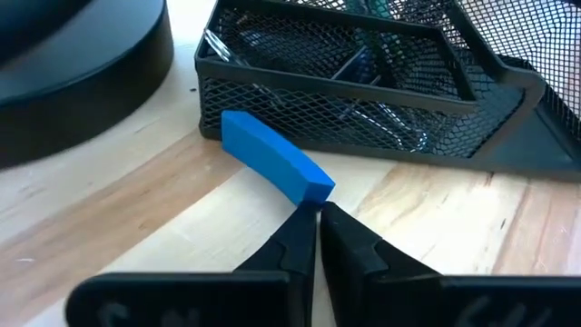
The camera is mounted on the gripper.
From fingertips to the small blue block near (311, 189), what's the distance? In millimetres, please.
21 mm.
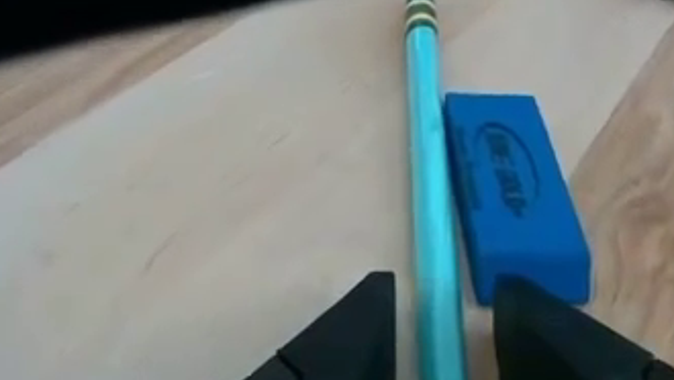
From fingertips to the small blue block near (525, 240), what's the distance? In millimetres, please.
17 mm.
